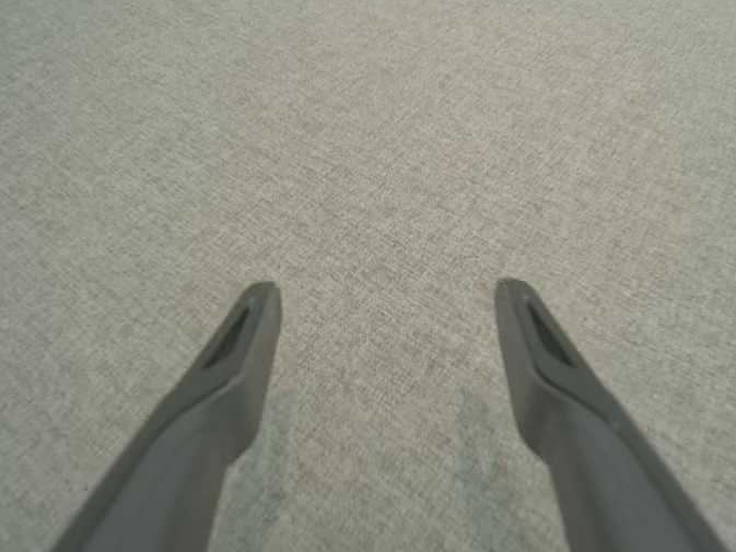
Q: Can you tell how far the spot at <349, 19> is from the camera? Answer in cm. Answer in JSON.
A: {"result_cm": 23.2}
Q: Between the spot at <684, 377> and the spot at <439, 148>, which is further from where the shot was taken? Answer in JSON.
A: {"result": "spot at <439, 148>"}
Q: I want to know how far the spot at <575, 228> is from the camera. Answer in cm. Answer in JSON.
A: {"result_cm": 16.4}
Q: How much distance lies between the spot at <674, 162> and the spot at <349, 19>, point to point? Answer in cm. Answer in JSON.
A: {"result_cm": 14.4}
